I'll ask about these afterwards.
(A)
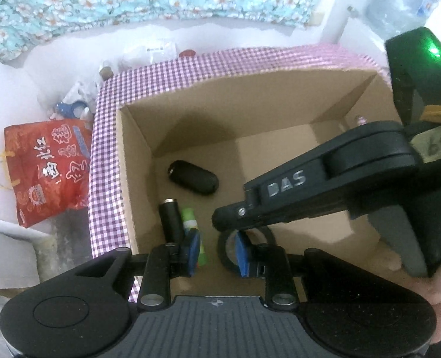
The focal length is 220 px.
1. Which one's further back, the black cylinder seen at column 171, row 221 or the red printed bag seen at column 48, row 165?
The red printed bag.
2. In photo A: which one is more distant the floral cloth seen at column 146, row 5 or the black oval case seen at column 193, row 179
The floral cloth.
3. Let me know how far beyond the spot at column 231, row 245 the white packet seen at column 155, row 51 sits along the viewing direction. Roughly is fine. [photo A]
48 centimetres.
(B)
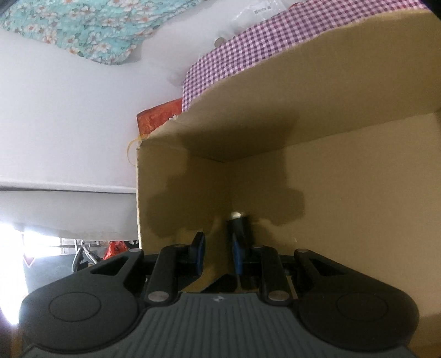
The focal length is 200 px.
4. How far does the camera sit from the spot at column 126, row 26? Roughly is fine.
50 centimetres.
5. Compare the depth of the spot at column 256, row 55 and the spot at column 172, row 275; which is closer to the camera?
The spot at column 172, row 275.
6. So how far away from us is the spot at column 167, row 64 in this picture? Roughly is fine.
77 centimetres.
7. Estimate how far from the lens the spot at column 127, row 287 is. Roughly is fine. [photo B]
6 centimetres.
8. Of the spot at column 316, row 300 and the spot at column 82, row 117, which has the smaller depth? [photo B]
The spot at column 316, row 300.
